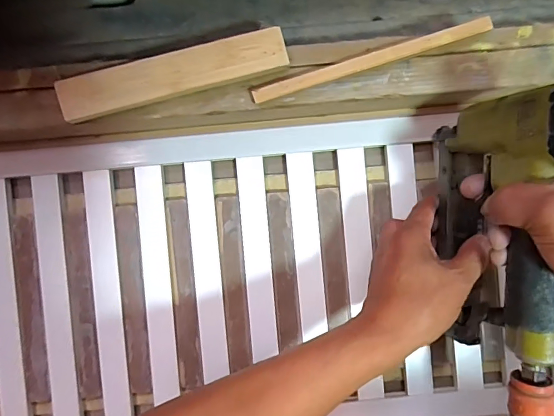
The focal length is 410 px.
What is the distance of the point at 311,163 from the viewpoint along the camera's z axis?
0.380m

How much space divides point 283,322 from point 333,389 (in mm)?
118

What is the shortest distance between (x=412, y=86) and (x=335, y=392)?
23.5cm

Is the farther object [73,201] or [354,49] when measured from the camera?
[73,201]

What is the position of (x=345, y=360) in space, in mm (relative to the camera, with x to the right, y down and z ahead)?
(45, 100, 268)

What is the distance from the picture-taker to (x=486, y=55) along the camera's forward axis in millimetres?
326

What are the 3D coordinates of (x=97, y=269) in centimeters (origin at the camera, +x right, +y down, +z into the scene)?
(-16.5, 5.7, 38.2)

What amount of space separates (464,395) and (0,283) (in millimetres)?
439

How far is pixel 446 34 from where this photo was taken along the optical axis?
317mm

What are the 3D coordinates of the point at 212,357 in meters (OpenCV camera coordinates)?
(-0.059, 0.137, 0.377)

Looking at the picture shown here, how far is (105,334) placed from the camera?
0.378 meters

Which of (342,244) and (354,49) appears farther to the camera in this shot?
(342,244)

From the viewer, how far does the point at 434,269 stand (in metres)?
0.284

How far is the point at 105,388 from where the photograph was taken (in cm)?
37.6

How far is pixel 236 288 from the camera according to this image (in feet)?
1.244

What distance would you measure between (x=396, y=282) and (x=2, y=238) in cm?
35.3

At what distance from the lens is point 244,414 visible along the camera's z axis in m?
0.251

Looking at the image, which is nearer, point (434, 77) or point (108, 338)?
point (434, 77)

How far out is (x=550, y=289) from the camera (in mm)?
251

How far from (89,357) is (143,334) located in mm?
52

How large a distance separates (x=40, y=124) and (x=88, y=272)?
0.135 metres
